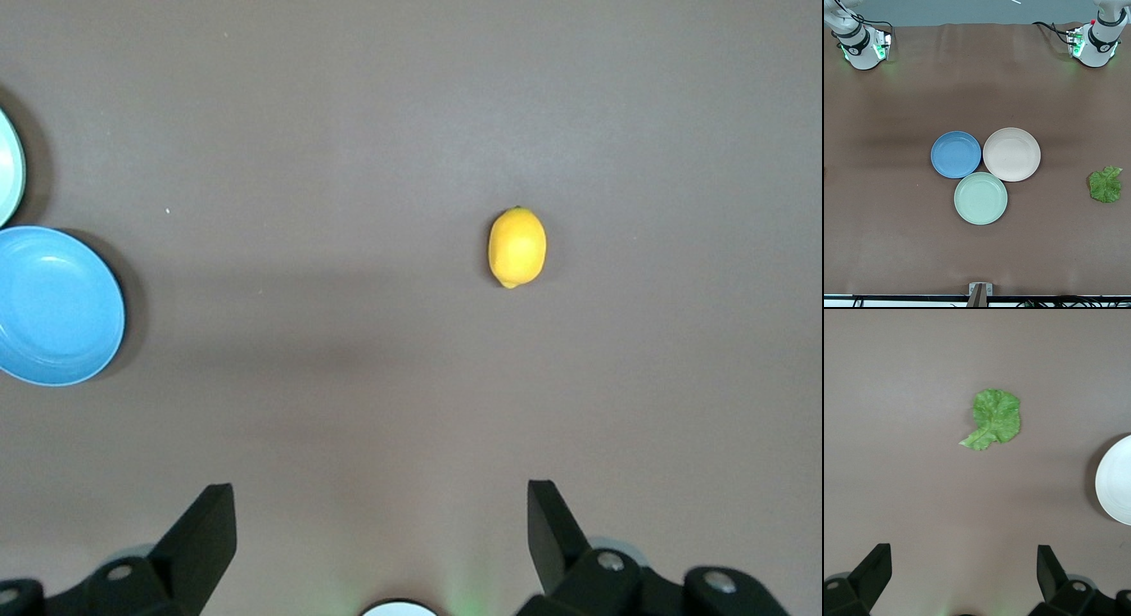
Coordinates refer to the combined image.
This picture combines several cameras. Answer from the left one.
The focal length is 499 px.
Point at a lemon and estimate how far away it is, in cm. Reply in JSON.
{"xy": [515, 247], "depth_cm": 52.7}
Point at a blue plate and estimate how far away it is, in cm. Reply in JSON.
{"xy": [52, 306], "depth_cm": 60.5}
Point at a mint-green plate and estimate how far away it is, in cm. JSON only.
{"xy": [7, 167], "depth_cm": 55.7}
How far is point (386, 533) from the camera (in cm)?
67.9
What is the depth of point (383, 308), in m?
0.609
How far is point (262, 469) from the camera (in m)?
0.661
